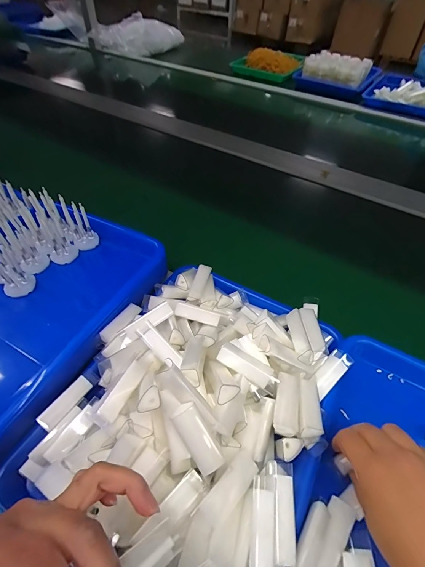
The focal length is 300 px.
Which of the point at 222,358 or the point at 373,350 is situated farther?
the point at 373,350

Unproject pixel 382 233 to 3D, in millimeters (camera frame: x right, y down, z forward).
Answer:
(381, -111, 665)

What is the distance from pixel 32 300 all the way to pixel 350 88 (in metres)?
1.11

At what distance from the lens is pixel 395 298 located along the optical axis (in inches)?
26.49

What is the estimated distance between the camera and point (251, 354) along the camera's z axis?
0.30m

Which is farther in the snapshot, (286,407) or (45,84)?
(45,84)

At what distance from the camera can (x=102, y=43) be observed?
4.325 feet

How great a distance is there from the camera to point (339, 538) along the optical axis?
0.24m

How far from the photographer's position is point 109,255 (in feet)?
1.47

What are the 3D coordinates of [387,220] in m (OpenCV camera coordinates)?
(0.386, -0.140, 0.655)

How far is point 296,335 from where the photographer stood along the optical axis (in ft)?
1.11

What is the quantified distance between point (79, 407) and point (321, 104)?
1.16m

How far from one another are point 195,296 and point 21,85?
108.1cm

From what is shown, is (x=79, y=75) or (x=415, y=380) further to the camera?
(x=79, y=75)

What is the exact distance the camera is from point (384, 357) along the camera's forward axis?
0.36 metres

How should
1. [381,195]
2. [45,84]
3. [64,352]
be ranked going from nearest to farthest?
1. [64,352]
2. [381,195]
3. [45,84]

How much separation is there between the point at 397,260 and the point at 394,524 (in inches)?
22.83

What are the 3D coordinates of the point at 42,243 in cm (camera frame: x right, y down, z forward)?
(-24.9, -5.8, 43.5)

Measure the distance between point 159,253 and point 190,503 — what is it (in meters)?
0.28

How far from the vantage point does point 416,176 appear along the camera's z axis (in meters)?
1.32

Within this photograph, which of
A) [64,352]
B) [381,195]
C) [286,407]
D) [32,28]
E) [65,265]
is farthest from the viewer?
[32,28]

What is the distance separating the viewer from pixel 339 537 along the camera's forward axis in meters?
0.24

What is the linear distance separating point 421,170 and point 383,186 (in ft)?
2.88
